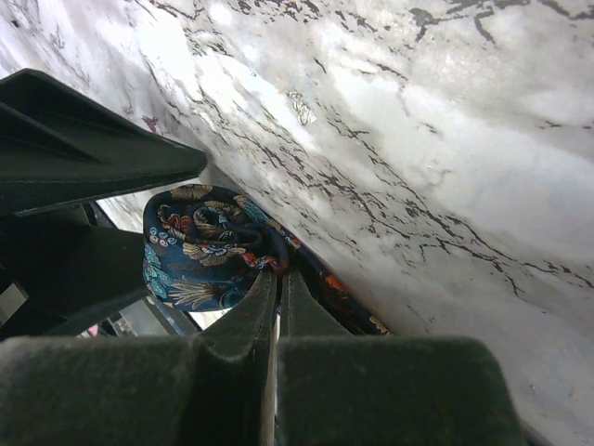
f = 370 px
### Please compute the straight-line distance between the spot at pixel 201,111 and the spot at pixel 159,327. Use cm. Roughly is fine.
45 cm

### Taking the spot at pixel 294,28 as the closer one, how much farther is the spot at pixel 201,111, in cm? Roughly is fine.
5 cm

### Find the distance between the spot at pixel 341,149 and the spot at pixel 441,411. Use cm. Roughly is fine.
8 cm

